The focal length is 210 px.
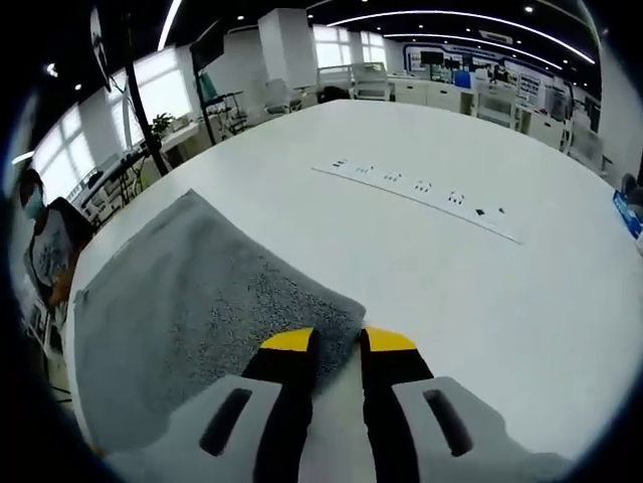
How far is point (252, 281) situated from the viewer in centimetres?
16.4

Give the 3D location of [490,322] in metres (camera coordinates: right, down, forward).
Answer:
(0.113, 0.062, 0.111)

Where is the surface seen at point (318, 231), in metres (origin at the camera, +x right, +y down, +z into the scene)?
(-0.013, -0.004, 0.203)

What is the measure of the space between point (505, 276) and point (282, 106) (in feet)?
10.989

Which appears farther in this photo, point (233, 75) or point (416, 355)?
point (233, 75)

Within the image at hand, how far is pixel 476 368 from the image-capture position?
9.1 cm

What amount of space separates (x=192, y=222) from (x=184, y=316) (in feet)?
0.488

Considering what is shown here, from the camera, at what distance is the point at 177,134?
1543 mm

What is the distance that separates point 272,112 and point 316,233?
3210mm

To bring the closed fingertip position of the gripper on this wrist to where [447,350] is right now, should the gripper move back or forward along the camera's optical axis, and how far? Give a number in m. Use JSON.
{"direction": "back", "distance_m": 0.021}

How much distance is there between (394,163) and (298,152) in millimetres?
178

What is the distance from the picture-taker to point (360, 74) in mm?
2122

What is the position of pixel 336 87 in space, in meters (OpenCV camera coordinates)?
(0.041, -1.719, 2.027)

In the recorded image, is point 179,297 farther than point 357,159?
No

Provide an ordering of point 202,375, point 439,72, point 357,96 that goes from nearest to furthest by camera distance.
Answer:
point 202,375 → point 357,96 → point 439,72

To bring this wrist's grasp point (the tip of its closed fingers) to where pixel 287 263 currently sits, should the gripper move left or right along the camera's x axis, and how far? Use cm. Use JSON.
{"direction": "left", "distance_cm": 5.0}

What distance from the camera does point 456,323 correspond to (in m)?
0.118

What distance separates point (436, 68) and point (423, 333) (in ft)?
20.054

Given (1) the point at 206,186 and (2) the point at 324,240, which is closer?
(2) the point at 324,240

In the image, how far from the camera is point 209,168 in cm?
40.4

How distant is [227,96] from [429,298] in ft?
6.069

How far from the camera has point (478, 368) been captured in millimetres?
91

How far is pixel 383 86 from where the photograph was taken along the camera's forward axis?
6.756 feet

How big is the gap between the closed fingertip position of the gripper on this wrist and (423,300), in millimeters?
55

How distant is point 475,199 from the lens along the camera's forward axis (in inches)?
8.29

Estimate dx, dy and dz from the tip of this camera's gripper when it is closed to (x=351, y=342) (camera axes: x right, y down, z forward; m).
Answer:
(0.000, 0.010, -0.010)

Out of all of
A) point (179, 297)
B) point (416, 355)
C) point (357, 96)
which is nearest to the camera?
point (416, 355)
